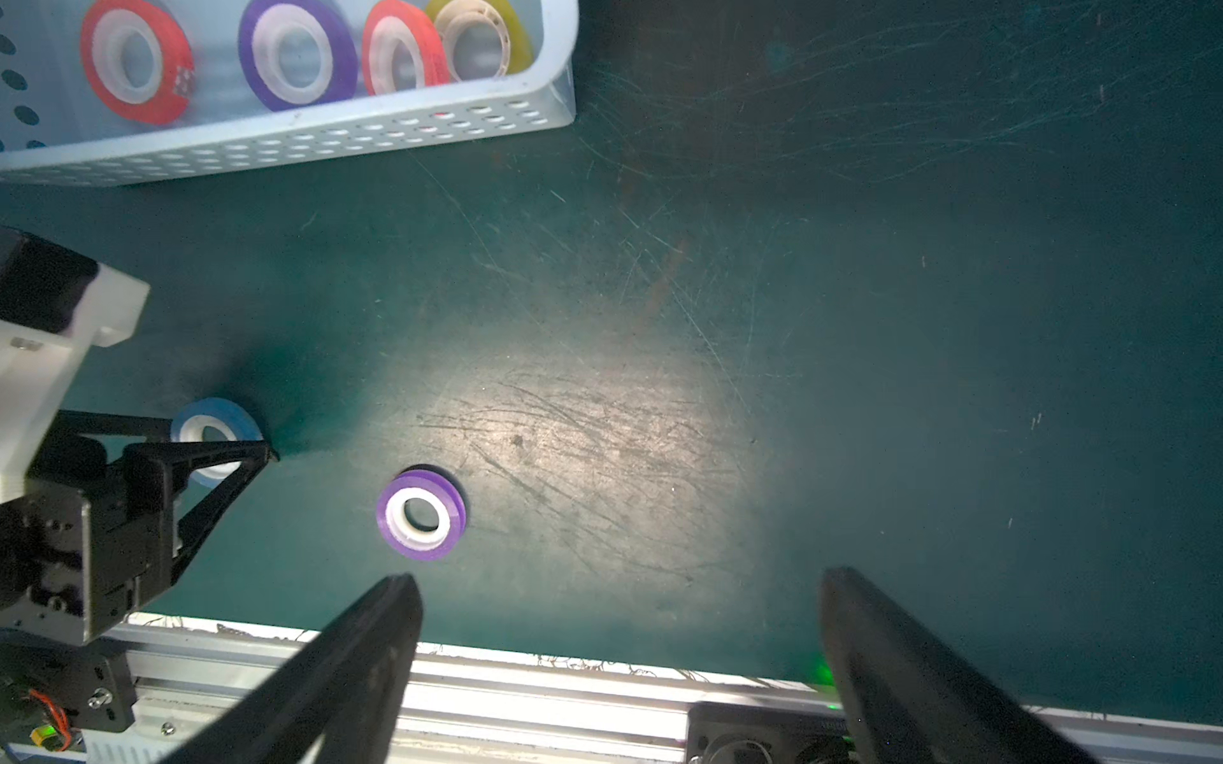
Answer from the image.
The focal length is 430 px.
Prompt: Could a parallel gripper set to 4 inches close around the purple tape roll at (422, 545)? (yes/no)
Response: yes

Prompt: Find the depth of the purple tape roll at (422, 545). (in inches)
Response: 10.4 inches

